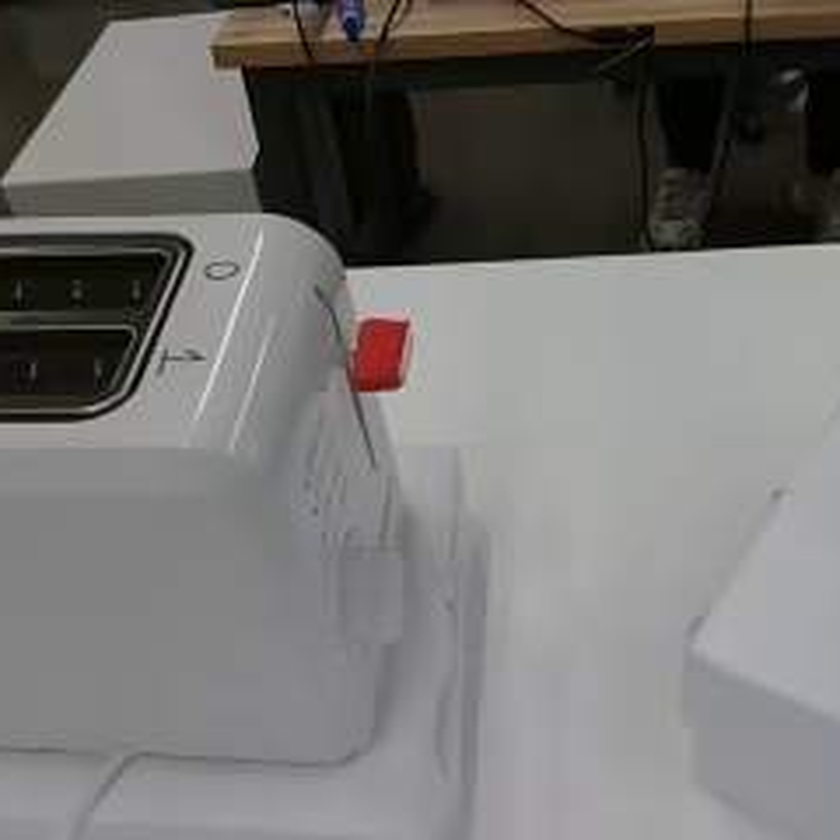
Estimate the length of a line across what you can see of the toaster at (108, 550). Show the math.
Real size ~ 21.9 cm
Opposite edges: (108, 222), (108, 750)
Size in the image = 750 - 222 = 528 px
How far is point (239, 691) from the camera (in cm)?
40.8
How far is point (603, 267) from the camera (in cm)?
73.5
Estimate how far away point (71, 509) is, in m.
0.351
